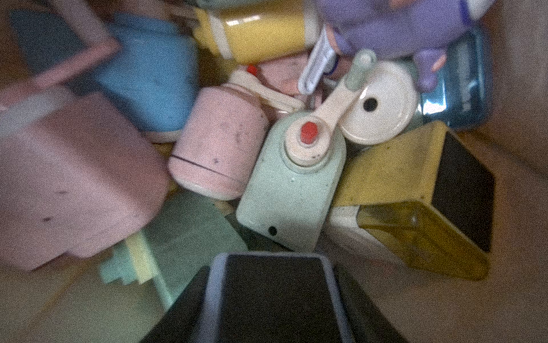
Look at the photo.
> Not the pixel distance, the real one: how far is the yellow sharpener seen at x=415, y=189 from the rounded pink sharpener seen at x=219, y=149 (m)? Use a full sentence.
The distance from the yellow sharpener seen at x=415, y=189 to the rounded pink sharpener seen at x=219, y=149 is 0.101 metres.
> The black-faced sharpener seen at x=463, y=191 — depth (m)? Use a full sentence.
The estimated depth of the black-faced sharpener seen at x=463, y=191 from the camera is 0.089 metres.
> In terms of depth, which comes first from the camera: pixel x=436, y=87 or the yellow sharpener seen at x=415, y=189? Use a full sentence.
Comparing how far pixel x=436, y=87 and the yellow sharpener seen at x=415, y=189 are from the camera, the nearer is the yellow sharpener seen at x=415, y=189.
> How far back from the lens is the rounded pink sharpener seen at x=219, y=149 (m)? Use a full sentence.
From the lens, the rounded pink sharpener seen at x=219, y=149 is about 0.115 metres away.
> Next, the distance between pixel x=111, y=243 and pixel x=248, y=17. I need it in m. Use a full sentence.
Going straight from pixel x=111, y=243 to pixel x=248, y=17 covers 0.139 metres.
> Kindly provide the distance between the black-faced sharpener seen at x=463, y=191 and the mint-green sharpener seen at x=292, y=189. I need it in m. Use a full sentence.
The segment joining the black-faced sharpener seen at x=463, y=191 and the mint-green sharpener seen at x=292, y=189 has a length of 0.083 metres.
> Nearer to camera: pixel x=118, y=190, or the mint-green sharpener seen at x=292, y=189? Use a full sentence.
The nearer to the camera, of pixel x=118, y=190 and the mint-green sharpener seen at x=292, y=189, is pixel x=118, y=190.
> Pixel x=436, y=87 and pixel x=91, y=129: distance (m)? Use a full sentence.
A string stretched from pixel x=436, y=87 to pixel x=91, y=129 would measure 0.186 metres.
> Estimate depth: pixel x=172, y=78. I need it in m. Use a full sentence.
The photo places pixel x=172, y=78 at a depth of 0.120 metres.
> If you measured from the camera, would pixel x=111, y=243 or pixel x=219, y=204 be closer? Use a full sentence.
The nearer to the camera, of pixel x=111, y=243 and pixel x=219, y=204, is pixel x=111, y=243.
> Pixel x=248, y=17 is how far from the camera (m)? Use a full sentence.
In this image, the depth of pixel x=248, y=17 is roughly 0.114 metres.
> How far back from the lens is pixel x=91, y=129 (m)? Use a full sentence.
From the lens, pixel x=91, y=129 is about 0.092 metres away.
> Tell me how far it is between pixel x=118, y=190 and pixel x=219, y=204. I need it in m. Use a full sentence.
Measured point to point, pixel x=118, y=190 and pixel x=219, y=204 are 0.063 metres apart.
